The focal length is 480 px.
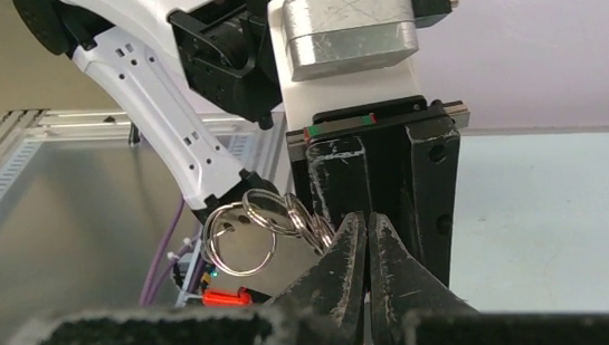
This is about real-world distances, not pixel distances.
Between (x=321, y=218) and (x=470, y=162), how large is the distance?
556 millimetres

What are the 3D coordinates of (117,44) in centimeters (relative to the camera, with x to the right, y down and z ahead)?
(-17.5, -12.3, 48.3)

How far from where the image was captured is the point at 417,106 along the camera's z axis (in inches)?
7.86

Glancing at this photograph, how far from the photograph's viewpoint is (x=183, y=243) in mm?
676

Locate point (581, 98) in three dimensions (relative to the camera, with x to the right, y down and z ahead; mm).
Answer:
(460, -123, 742)

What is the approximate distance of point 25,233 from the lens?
2.451 feet

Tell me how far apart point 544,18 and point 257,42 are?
549mm

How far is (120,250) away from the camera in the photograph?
0.70m

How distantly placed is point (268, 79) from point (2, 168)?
732 mm

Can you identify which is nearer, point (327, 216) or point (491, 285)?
point (327, 216)

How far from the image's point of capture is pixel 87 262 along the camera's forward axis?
0.69 m

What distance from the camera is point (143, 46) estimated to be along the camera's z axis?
49.4 centimetres

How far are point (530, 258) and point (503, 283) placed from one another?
52 millimetres

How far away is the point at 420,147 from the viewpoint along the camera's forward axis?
18.5 centimetres

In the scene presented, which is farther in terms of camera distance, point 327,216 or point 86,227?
point 86,227

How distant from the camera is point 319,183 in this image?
18.8 centimetres

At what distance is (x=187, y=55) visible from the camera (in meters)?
0.32

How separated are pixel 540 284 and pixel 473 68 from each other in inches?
14.01

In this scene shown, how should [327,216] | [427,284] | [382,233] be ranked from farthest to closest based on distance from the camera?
1. [327,216]
2. [382,233]
3. [427,284]

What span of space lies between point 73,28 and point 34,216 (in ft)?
1.36

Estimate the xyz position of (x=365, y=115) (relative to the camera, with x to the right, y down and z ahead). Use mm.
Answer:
(26, -24, 198)

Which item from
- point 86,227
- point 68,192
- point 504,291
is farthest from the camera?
point 68,192
